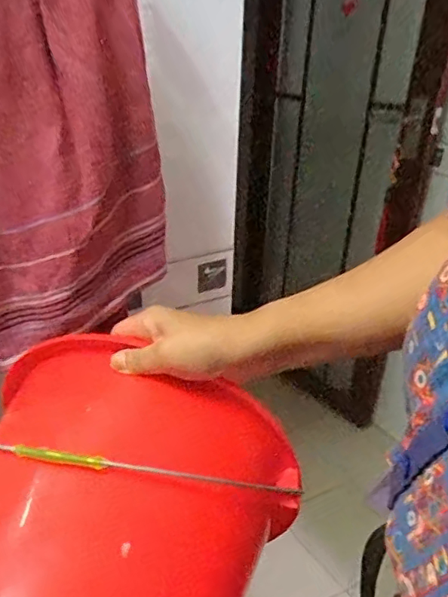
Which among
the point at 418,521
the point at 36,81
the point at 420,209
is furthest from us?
the point at 420,209

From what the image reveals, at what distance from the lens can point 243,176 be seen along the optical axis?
846 millimetres

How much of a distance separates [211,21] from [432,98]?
0.776 meters

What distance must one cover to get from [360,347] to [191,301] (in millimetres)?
464

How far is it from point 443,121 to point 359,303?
123.8 cm

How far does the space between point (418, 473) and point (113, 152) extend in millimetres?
417

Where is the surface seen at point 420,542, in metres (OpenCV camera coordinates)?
(0.095, 0.120, 0.259)

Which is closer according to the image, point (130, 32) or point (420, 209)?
point (130, 32)

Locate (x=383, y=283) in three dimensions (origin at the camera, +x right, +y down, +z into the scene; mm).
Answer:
(119, -8, 438)

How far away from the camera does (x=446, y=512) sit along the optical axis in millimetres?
242

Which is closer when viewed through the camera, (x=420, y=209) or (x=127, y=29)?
(x=127, y=29)

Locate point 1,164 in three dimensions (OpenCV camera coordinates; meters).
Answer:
(-0.227, -0.133, 0.545)

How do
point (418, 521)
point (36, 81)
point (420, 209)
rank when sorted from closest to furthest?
point (418, 521), point (36, 81), point (420, 209)

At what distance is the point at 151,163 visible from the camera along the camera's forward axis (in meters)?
0.591

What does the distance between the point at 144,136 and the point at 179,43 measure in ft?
0.985

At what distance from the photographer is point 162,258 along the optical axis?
2.129 feet

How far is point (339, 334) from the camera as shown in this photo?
1.418 feet

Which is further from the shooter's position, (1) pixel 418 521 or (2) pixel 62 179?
(2) pixel 62 179

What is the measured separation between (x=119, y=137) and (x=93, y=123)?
0.034m

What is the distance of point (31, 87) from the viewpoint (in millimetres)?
521

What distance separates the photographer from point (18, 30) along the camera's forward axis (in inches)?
18.86

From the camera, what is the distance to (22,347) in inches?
22.47

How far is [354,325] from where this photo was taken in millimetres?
434
